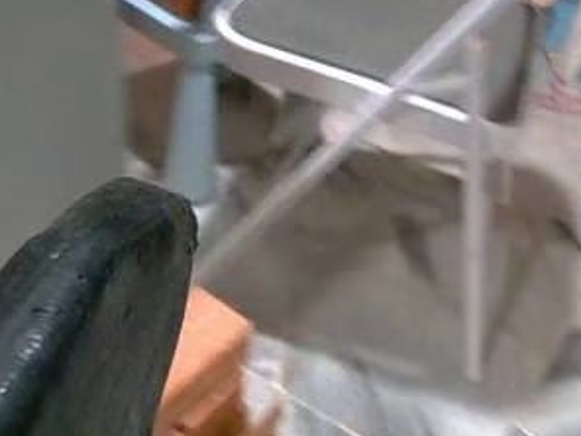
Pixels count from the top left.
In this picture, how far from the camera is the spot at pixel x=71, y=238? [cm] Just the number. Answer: 8
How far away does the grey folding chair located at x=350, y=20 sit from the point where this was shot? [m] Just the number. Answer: 0.97
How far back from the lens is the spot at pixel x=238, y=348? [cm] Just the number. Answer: 88
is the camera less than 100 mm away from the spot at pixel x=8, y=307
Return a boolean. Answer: true
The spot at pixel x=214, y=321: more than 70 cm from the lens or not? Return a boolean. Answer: true
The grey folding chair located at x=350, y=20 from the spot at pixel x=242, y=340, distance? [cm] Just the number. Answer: 41
